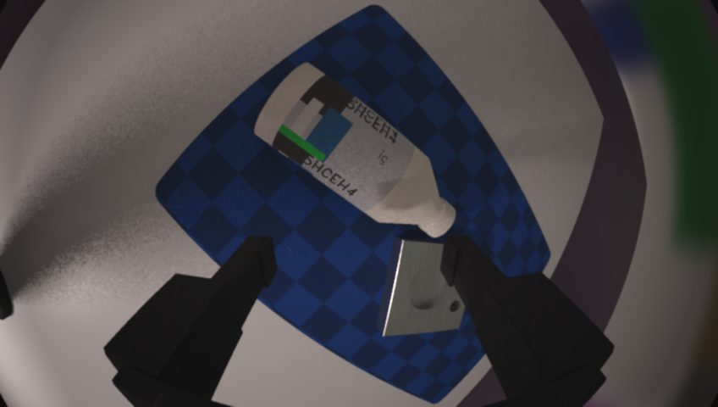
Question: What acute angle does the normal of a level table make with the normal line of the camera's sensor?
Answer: roughly 17 degrees

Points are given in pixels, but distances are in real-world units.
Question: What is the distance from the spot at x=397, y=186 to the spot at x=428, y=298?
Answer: roughly 0.128 meters

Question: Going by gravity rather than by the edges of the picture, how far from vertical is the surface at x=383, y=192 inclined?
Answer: roughly 57 degrees

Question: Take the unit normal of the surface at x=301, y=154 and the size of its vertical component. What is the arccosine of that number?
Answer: roughly 59 degrees

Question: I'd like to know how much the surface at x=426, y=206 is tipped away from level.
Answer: roughly 32 degrees

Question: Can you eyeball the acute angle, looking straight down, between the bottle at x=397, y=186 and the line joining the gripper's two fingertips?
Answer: roughly 36 degrees

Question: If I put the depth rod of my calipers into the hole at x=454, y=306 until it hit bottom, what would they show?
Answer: roughly 0.010 meters

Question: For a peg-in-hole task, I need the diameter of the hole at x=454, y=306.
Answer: roughly 0.013 meters

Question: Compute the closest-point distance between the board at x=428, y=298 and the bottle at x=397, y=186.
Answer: roughly 0.010 meters

